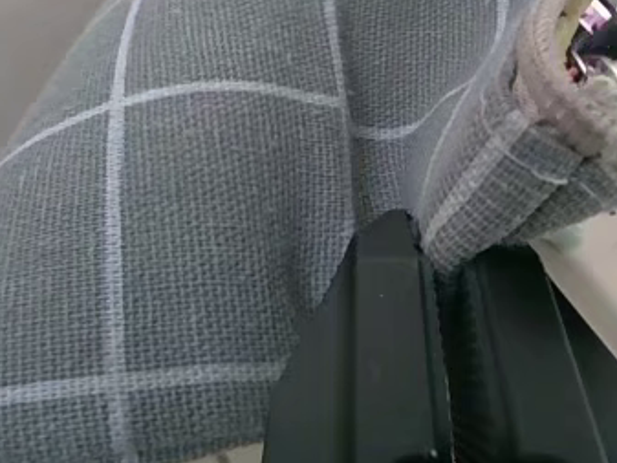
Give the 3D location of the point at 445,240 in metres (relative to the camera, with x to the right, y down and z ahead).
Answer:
(0.014, 0.001, 0.075)

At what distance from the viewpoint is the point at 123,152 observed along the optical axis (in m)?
0.098

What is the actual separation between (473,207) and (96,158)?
5.2 cm

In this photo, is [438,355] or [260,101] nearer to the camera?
[438,355]

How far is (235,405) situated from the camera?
89 millimetres

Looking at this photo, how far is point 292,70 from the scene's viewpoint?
11.0cm

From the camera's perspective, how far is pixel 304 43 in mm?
115

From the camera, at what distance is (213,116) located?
0.324 ft

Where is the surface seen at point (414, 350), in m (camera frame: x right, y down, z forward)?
(0.009, 0.010, 0.064)

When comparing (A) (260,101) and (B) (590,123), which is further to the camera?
(A) (260,101)

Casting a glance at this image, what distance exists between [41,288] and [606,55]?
0.266m

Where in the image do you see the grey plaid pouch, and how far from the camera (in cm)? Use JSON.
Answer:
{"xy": [268, 196], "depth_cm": 10.2}

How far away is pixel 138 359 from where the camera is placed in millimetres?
88

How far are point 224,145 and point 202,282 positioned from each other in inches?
0.80

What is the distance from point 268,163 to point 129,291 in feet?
0.086

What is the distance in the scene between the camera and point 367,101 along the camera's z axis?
0.381 ft

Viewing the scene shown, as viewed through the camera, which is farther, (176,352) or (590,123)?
(176,352)

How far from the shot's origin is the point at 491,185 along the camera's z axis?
0.070 meters
